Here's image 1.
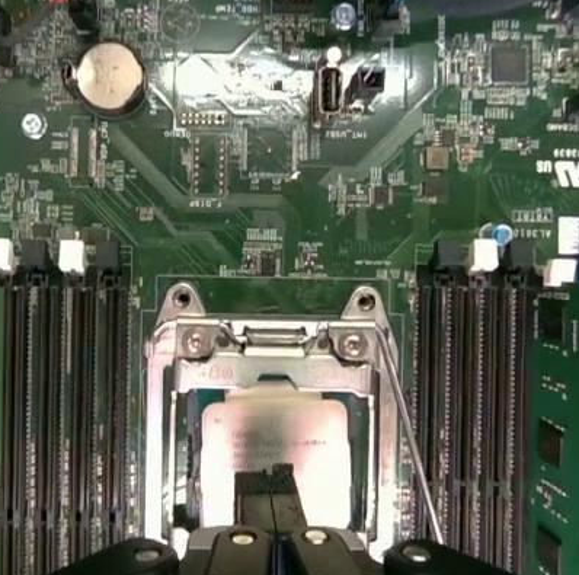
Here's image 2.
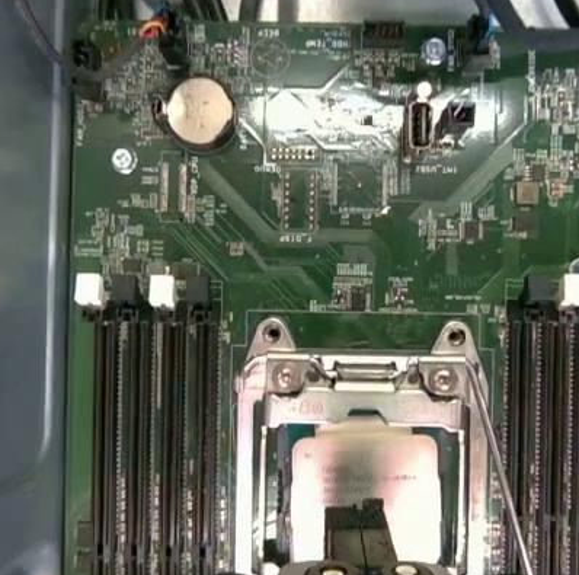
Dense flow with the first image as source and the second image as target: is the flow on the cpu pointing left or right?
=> right
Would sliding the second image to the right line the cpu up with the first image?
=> no
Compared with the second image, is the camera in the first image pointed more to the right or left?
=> right
